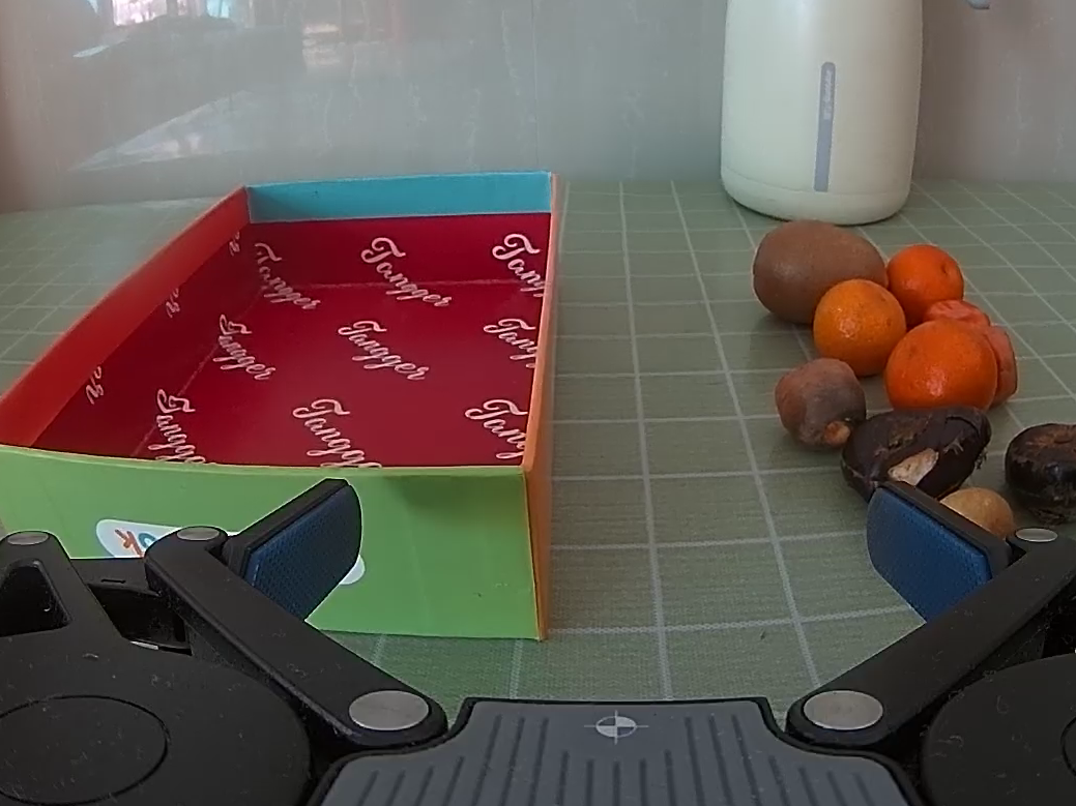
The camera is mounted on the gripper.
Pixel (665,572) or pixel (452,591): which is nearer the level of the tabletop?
Pixel (665,572)
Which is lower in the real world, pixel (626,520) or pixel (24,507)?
Pixel (626,520)
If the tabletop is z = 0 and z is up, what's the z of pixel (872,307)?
3.0 cm
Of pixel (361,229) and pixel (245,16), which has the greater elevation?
Pixel (245,16)
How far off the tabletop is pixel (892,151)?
4.5 cm
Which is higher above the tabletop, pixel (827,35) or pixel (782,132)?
Pixel (827,35)
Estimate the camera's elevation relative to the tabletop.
16.1 cm
